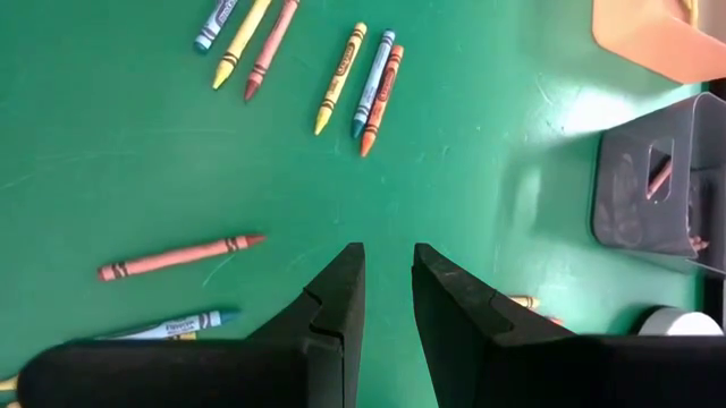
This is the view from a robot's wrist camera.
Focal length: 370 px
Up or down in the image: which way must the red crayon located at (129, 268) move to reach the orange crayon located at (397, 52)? up
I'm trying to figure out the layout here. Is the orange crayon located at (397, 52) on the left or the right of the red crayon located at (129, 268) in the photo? right
